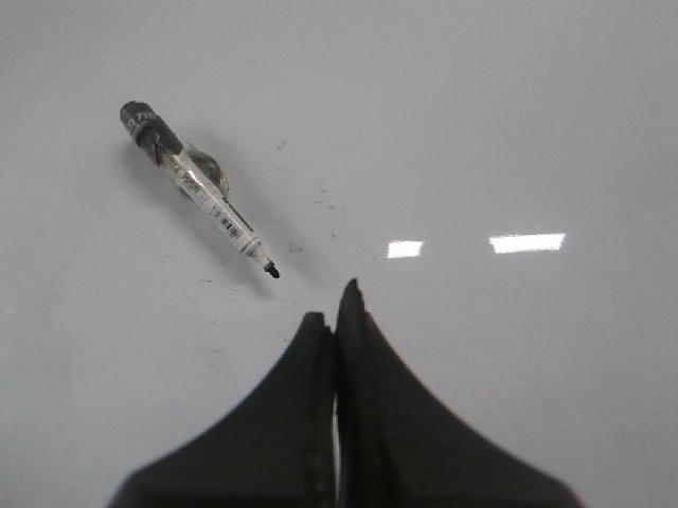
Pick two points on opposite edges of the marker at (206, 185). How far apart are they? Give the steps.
Physical size ≈ 2.7 cm
Opposite edges: (192, 200), (222, 171)
Size in pixels = √((222 − 192)² + (200 − 171)²) = 42 px
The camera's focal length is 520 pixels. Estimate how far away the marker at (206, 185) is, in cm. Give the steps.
Depth = focal length × physical size / size in pixels = 520 × 2.7 / 42 = 33.4 cm
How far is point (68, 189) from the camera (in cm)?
33.9
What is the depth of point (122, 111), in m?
0.315
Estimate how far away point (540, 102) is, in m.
0.337
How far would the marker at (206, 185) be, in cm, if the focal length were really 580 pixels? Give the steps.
Depth = focal length × physical size / size in pixels = 580 × 2.7 / 42 = 37.3 cm
